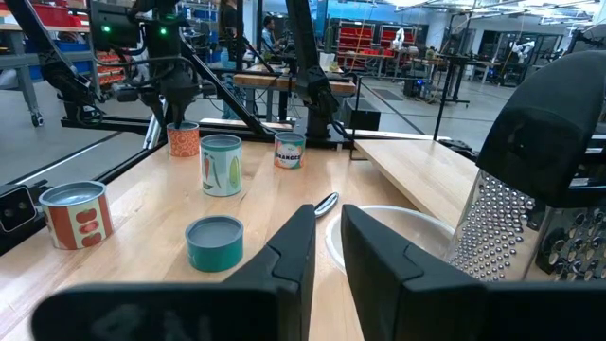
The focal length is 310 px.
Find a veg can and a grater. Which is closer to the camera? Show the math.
Veg can: at (222, 146), depth ≈ 46.6 cm
Grater: at (528, 237), depth ≈ 17.0 cm
Depths: 17.0 < 46.6
Answer: grater
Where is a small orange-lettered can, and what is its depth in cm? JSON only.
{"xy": [74, 202], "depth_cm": 34.2}
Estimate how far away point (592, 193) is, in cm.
15.2
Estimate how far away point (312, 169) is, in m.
0.62
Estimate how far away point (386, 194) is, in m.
0.54
